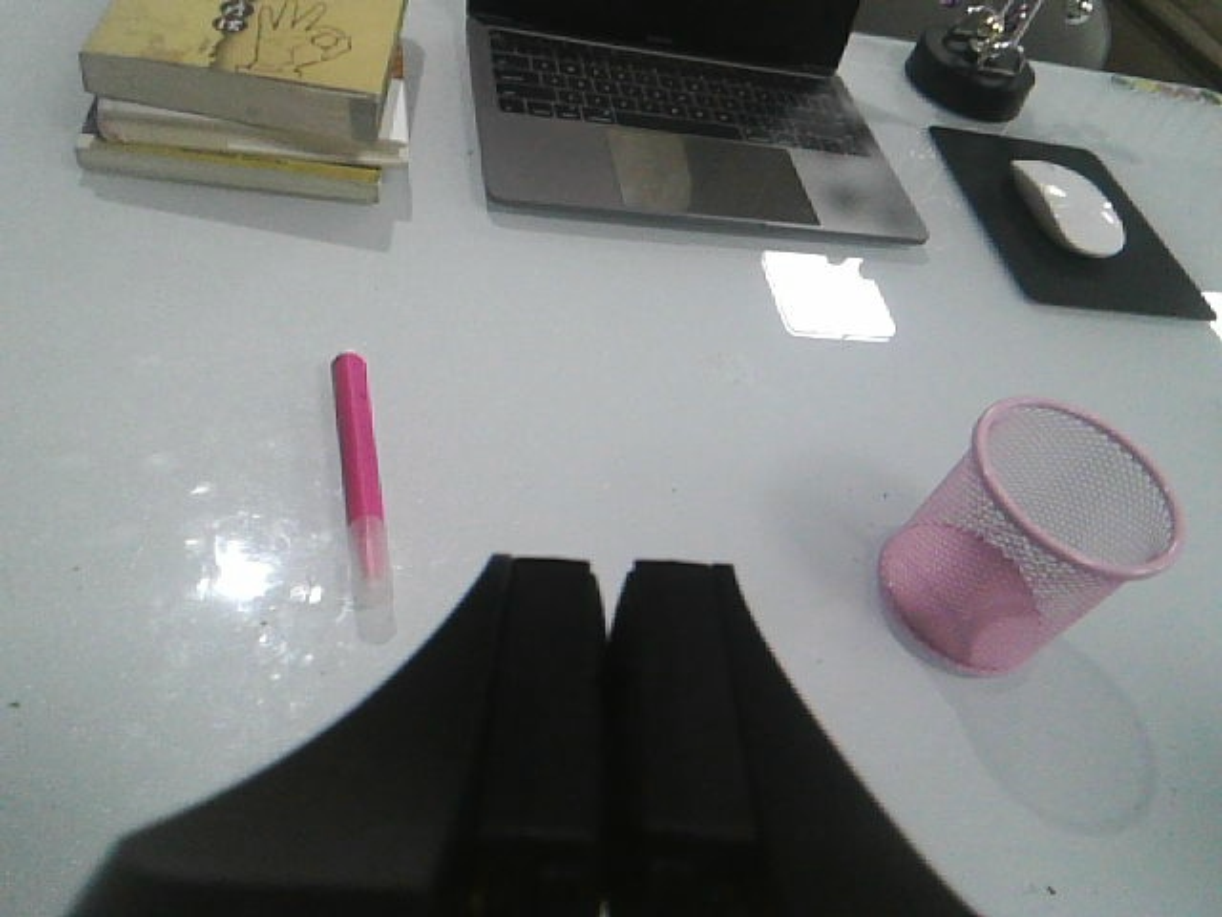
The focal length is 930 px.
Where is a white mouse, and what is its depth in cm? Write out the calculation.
Location: (1072, 209)
Edge pixels: (1021, 160), (1114, 253)
Apparent span = sqrt((1114 - 1021)^2 + (253 - 160)^2) = 132 px
Actual span: about 10.0 cm
Depth = focal length * actual span / apparent span = 930 * 10.0 / 132 = 70.5 cm
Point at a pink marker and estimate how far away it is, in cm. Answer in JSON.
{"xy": [354, 409], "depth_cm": 42.0}
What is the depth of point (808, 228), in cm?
60.9
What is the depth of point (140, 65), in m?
0.467
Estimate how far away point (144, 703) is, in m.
0.333
